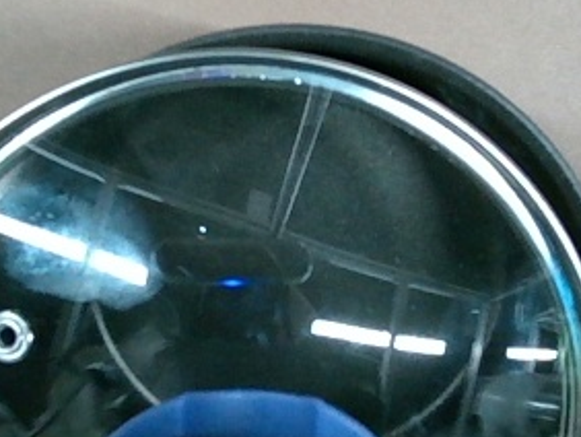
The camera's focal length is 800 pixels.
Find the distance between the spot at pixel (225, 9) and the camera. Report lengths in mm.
Roughly 271 mm from the viewpoint.
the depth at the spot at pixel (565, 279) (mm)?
I'd say 179 mm.
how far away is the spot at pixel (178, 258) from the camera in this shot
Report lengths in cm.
Roughly 19 cm.
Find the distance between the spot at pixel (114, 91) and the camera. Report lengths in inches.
Estimated at 7 in.
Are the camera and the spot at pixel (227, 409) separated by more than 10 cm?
yep
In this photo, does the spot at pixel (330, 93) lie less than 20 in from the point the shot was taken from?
yep
